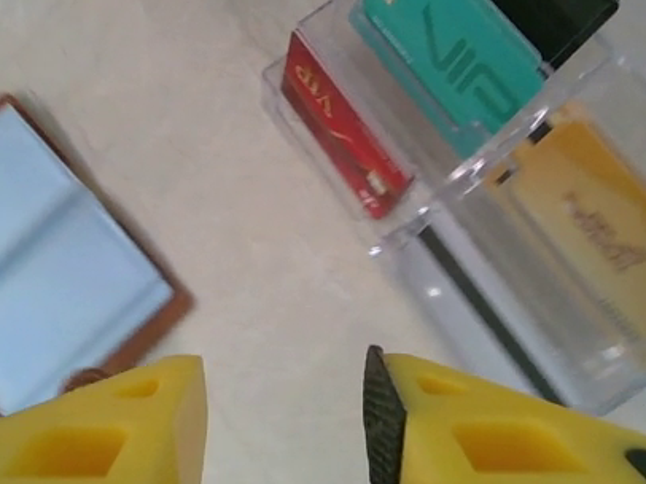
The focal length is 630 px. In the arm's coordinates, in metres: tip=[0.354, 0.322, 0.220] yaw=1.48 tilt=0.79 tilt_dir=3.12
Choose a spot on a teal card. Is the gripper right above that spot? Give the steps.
Teal card: pixel (465, 53)
Spot straight below the gripper: (317, 370)
Gap right in the picture ≈ 0.062 m
Gap up in the picture ≈ 0.116 m
Picture right, in the arm's axes = (cos(yaw), sin(yaw)) = (cos(1.48), sin(1.48)) = (0.091, 0.996)
Picture up, in the arm's axes = (-sin(yaw), cos(yaw)) = (-0.996, 0.091)
Move = gap right * picture right + gap up * picture up = 0.062 * (0.091, 0.996) + 0.116 * (-0.996, 0.091) = (-0.110, 0.072) m
Target = tip + move = (0.354, 0.322) + (-0.110, 0.072) = (0.244, 0.394) m
Length of the move = sqrt((-0.110)^2 + 0.072^2) = 0.131 m
Lined up (within 0.02 m)? 0.131 >= 0.02, so no
